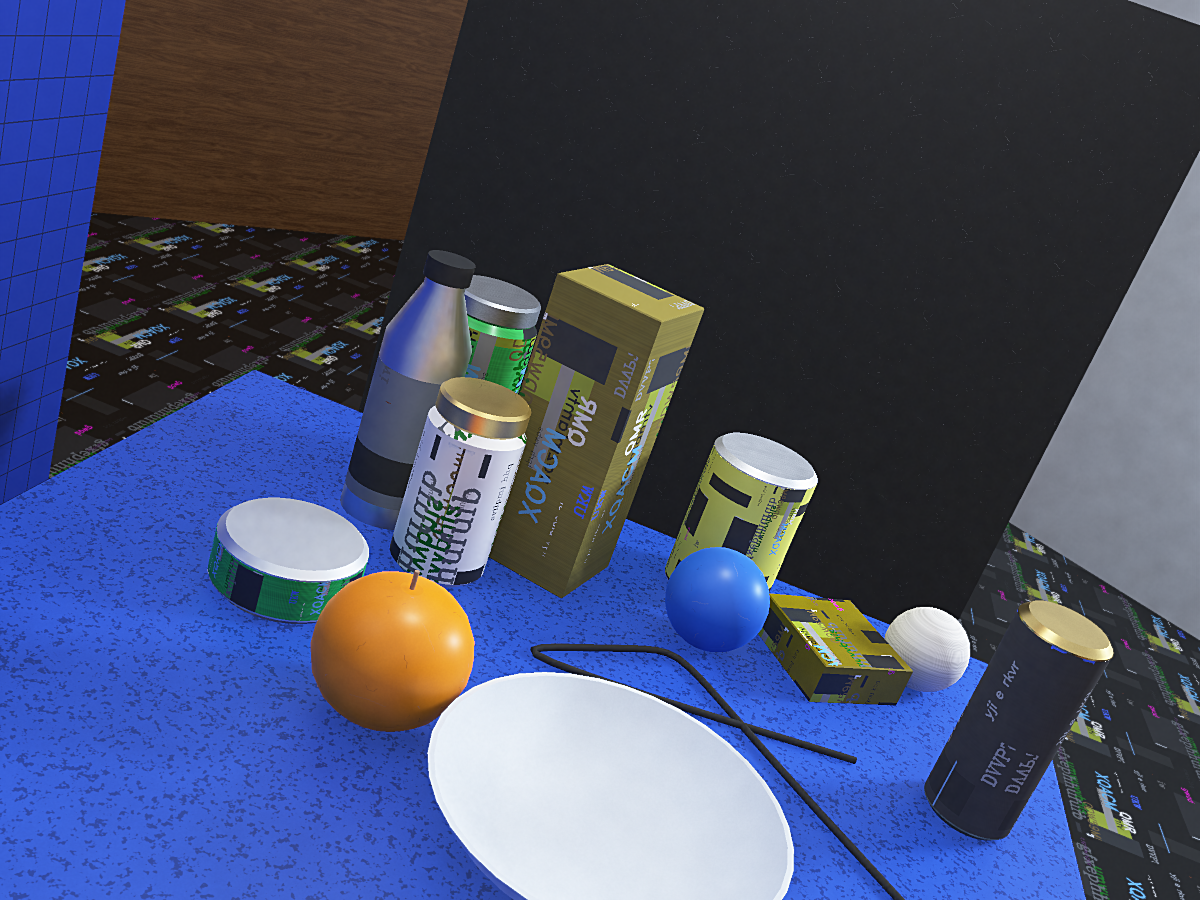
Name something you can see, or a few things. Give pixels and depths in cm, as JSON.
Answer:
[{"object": "ball", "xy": [717, 599], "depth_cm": 73.5}, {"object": "bowl", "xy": [603, 796], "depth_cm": 60.2}]

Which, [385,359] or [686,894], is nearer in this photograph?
[686,894]

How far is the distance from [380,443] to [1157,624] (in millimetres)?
3542

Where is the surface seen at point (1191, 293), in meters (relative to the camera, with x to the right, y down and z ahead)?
(1.816, -0.480, 3.682)

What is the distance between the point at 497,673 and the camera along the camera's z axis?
67.6cm

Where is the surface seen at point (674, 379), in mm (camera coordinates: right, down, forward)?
(48, -45, 771)

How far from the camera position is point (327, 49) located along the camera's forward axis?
424.8 centimetres

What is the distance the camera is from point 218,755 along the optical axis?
0.547 metres

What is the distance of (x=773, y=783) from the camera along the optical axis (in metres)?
0.666

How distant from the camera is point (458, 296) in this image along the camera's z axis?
74.0cm

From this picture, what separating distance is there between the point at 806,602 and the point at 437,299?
1.051 feet

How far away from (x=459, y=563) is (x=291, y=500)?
106 millimetres

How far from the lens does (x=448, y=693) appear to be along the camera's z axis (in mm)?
579

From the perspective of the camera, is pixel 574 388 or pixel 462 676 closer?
pixel 462 676

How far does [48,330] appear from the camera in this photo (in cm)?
94.6

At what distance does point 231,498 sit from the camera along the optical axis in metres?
0.755

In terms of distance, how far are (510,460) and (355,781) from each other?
0.220 metres

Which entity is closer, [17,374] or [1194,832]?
[17,374]
